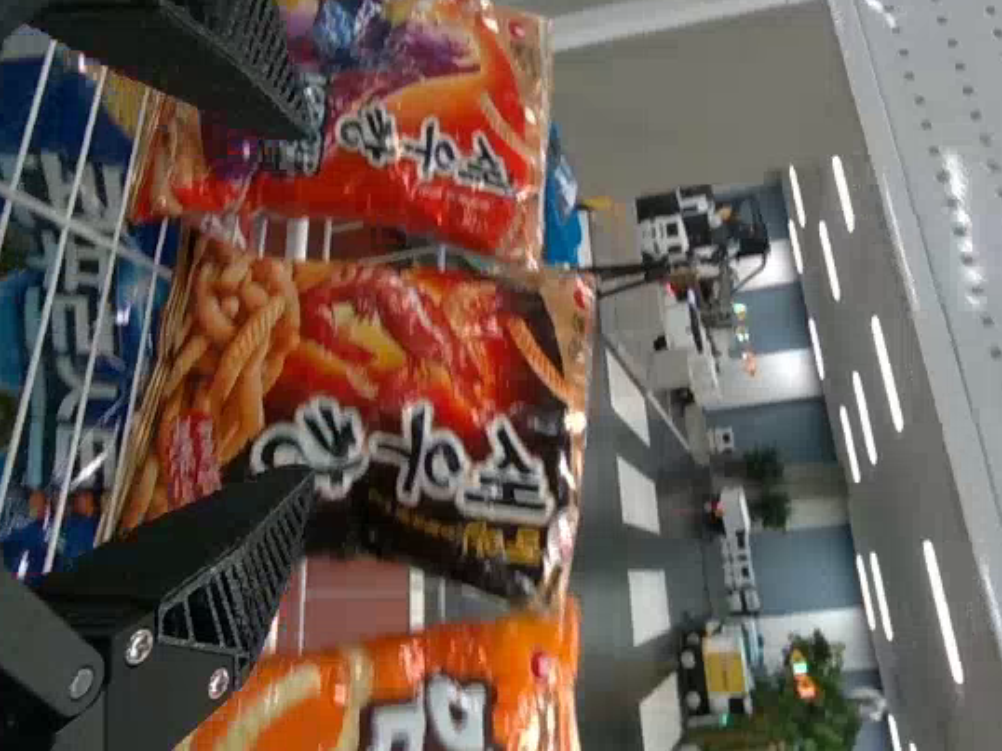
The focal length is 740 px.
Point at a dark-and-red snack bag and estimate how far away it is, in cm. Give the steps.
Pixel: (429, 388)
Edge pixels: (157, 366), (582, 443)
Apparent size = sqrt((582 - 157)^2 + (443 - 366)^2) = 432 px
True size: about 19.2 cm
Distance from the camera = focal length * true size / apparent size = 740 * 19.2 / 432 = 32.9 cm
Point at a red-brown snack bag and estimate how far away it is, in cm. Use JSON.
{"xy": [429, 88], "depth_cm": 37.1}
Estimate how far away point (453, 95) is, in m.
0.376
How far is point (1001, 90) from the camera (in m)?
0.378
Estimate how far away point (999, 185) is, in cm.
36.0
